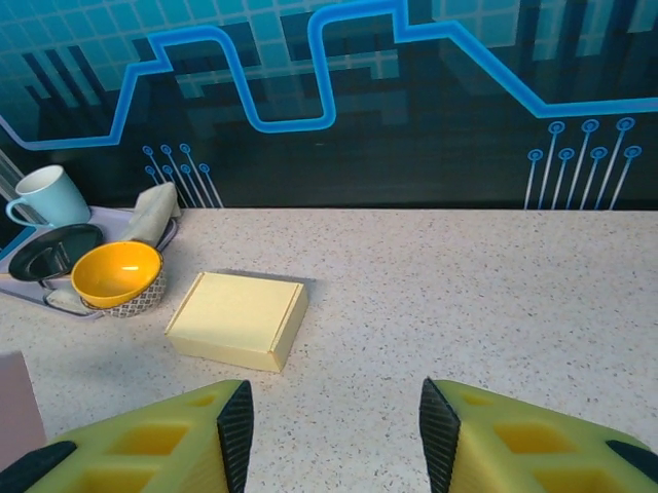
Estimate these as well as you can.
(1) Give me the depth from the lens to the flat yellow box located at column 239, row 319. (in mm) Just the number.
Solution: 486
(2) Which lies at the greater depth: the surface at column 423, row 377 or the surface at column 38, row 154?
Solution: surface at column 38, row 154
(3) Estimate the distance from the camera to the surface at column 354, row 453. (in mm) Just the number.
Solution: 397
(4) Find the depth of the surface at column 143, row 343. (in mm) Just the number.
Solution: 544
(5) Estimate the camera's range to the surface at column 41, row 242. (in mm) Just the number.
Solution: 708
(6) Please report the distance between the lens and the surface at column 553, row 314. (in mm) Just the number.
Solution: 458
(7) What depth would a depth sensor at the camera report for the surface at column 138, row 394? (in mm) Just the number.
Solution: 490
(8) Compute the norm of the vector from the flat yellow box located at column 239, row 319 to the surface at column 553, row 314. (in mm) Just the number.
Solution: 367
